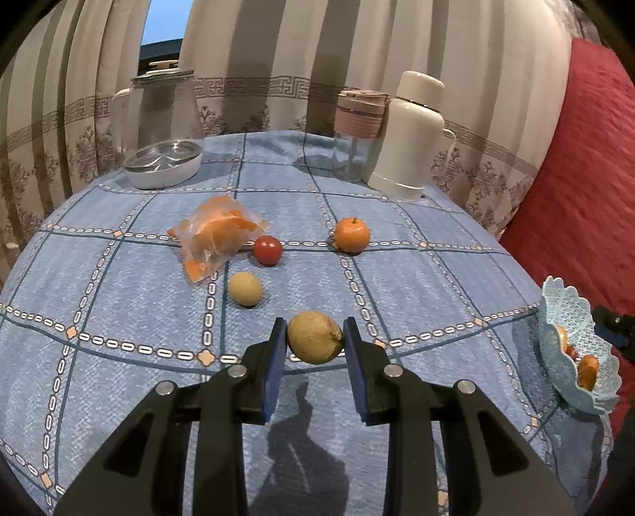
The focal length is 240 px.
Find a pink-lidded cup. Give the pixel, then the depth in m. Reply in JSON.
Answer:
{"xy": [359, 131], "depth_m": 0.374}

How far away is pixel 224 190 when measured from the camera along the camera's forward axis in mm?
330

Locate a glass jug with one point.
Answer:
(165, 107)

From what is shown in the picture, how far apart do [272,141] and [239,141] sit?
6.9 centimetres

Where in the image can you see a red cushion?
(576, 159)

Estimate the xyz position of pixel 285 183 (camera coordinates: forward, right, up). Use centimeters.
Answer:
(37.6, -4.6, 12.5)

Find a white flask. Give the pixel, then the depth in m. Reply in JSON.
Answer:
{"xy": [413, 135], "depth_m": 0.359}

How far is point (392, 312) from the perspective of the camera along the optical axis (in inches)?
8.21

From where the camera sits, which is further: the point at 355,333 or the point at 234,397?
the point at 355,333

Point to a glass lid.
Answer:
(163, 75)

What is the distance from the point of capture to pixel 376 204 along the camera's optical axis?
36.8cm

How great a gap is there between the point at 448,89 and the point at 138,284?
0.813m

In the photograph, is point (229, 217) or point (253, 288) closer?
point (253, 288)

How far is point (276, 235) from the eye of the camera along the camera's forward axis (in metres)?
0.266

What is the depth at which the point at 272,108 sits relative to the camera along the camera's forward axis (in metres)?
0.458

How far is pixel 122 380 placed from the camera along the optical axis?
4.43 inches

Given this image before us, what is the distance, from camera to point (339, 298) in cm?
21.3

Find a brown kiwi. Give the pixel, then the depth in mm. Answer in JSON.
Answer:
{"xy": [314, 337], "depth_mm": 110}

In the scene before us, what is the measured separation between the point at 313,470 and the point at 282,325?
90mm

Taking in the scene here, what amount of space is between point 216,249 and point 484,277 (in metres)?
0.333

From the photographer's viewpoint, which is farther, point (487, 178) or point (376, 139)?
point (487, 178)

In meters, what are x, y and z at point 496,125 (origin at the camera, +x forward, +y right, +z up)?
(0.555, 0.619, 0.465)

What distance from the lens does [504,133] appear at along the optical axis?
576 mm
